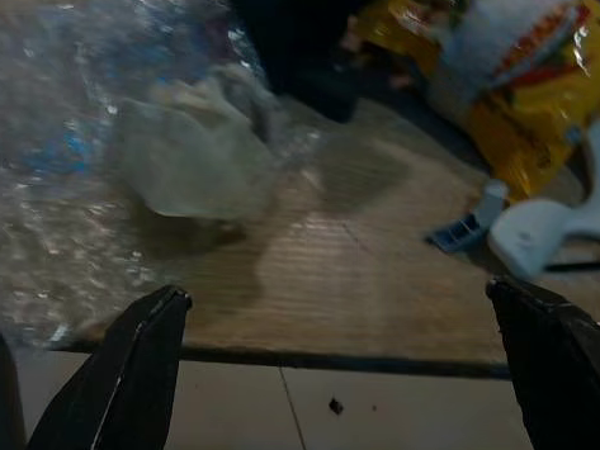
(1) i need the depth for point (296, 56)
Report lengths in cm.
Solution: 22.4 centimeters.
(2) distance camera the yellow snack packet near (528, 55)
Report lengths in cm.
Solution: 18.9 centimeters.
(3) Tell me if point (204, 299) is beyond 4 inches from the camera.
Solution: Yes.
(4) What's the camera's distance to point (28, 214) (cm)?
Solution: 15.8 centimeters.
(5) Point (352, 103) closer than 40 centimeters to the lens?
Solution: Yes.
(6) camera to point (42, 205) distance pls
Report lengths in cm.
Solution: 16.0 centimeters.
